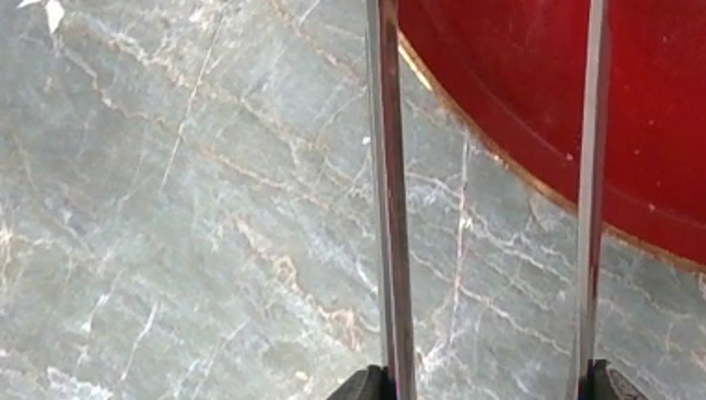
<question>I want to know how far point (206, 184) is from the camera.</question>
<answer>244 mm.</answer>
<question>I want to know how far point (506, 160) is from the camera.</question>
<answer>204 mm.</answer>
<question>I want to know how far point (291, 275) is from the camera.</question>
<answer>244 mm.</answer>
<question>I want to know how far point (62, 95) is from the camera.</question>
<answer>248 mm.</answer>
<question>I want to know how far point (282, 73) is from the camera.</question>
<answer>237 mm.</answer>
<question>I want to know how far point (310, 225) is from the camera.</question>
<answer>241 mm.</answer>
